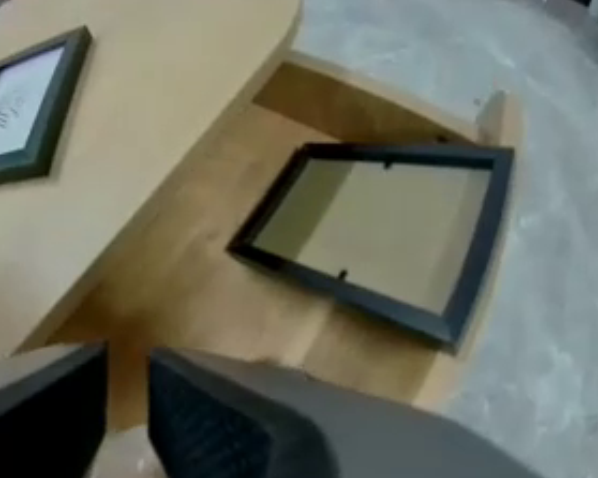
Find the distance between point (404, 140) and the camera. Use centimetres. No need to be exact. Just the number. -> 26
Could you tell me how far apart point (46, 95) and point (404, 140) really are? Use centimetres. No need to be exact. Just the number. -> 26
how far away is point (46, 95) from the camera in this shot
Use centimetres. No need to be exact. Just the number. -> 15
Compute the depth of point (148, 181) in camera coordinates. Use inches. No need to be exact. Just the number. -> 6
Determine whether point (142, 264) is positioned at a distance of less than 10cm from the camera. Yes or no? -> no
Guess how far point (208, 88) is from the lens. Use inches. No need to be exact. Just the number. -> 7
